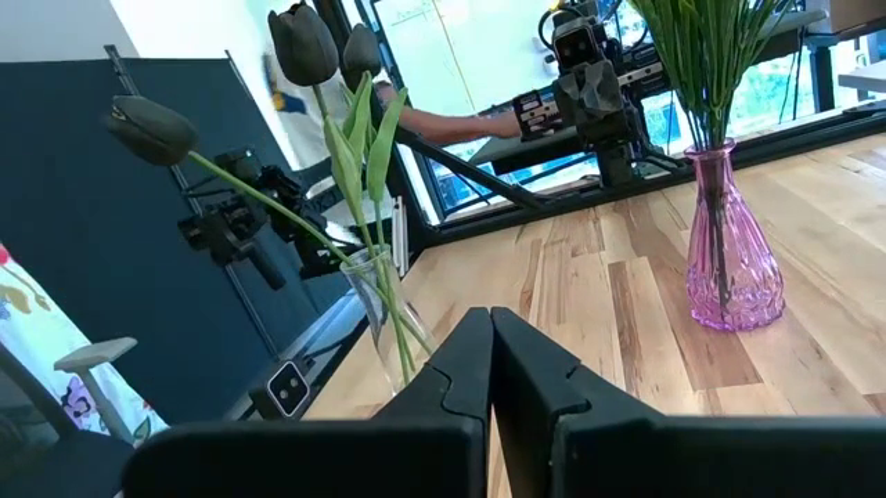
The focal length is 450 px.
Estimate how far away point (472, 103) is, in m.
3.030
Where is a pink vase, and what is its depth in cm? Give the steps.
Location: (734, 275)
Endpoints: (710, 150), (743, 329)
Apparent size = sqrt((743 - 710)^2 + (329 - 150)^2) = 182 px
Actual size ≈ 14.1 cm
Depth = focal length * actual size / apparent size = 450 * 14.1 / 182 = 34.9 cm
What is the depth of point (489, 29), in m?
2.859
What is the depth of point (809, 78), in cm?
223.5
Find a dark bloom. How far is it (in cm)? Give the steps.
Location: (155, 132)
Endpoints: (137, 155), (161, 107)
Apparent size = sqrt((161 - 137)^2 + (155 - 107)^2) = 54 px
Actual size ≈ 3.2 cm
Depth = focal length * actual size / apparent size = 450 * 3.2 / 54 = 26.7 cm
